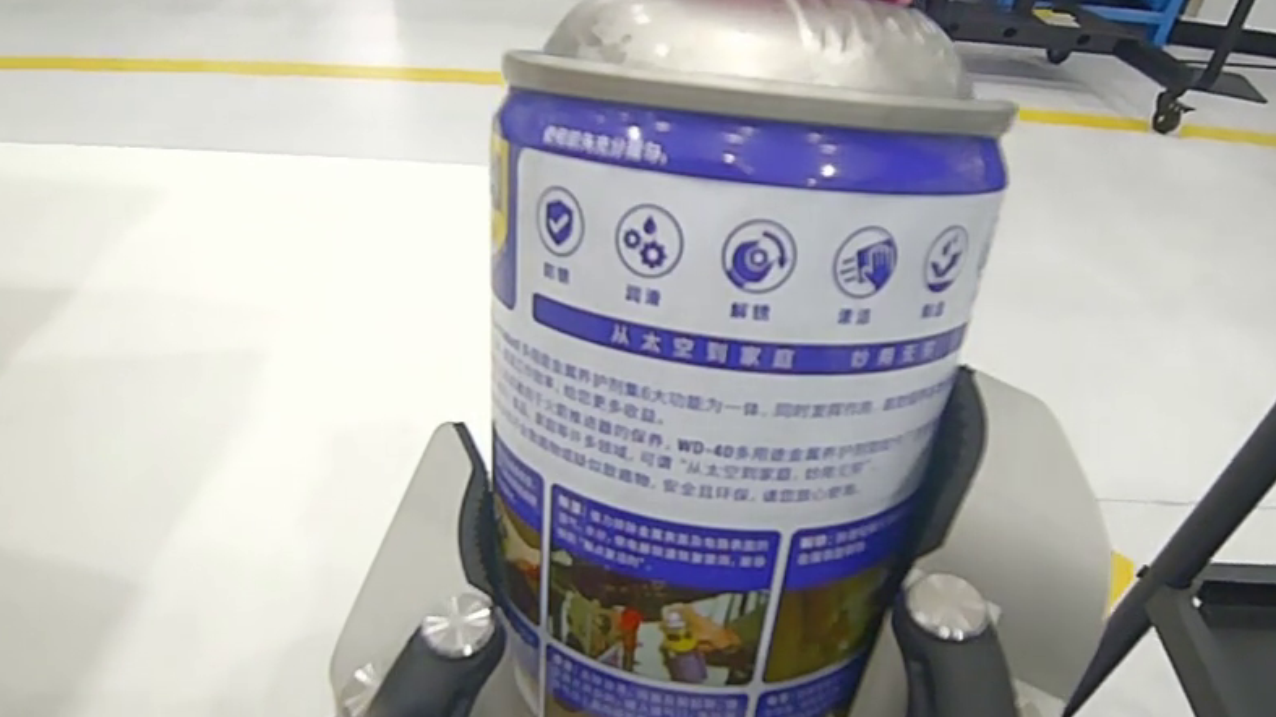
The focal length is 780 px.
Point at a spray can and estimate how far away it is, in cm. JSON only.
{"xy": [749, 172], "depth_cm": 6.9}
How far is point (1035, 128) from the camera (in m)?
1.987
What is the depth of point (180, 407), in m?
0.274
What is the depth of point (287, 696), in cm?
20.5
